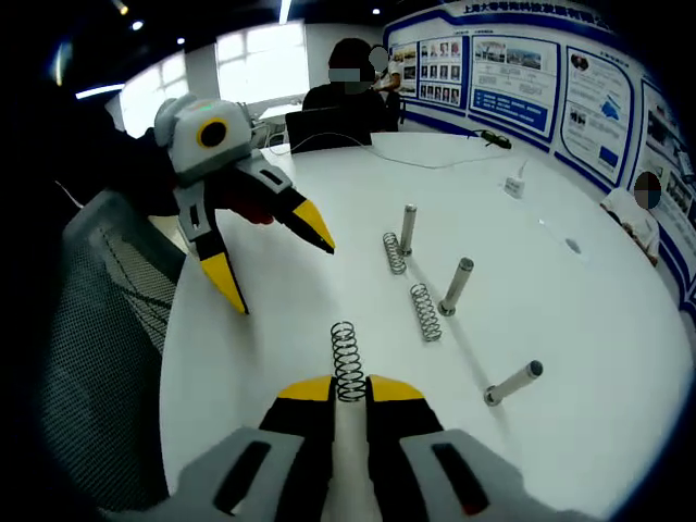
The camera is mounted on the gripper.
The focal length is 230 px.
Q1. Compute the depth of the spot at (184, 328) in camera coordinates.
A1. 7.1 in.

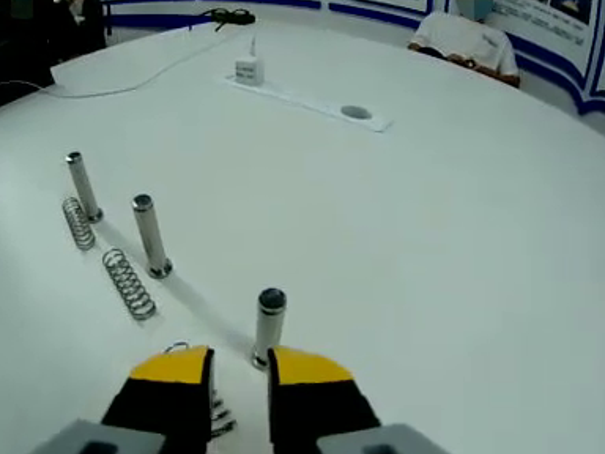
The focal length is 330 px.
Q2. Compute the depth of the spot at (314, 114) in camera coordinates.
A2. 15.6 in.

